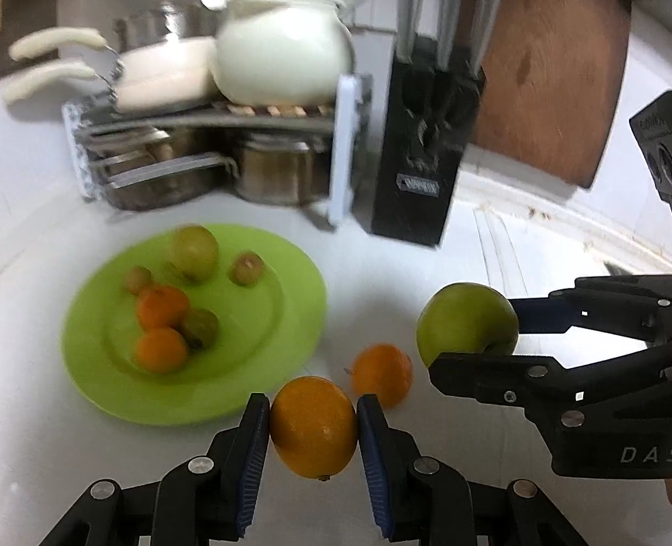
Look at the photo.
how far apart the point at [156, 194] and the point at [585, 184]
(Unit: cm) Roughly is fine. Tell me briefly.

Best guess: 62 cm.

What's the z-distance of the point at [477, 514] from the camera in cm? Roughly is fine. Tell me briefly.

6 cm, roughly.

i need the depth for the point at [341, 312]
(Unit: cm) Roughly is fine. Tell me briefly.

28 cm from the camera.

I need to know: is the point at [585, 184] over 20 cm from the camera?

Yes.

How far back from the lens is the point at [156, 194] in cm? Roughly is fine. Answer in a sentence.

It's 38 cm away.

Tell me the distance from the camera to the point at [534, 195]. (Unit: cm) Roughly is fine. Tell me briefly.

Estimated at 48 cm.

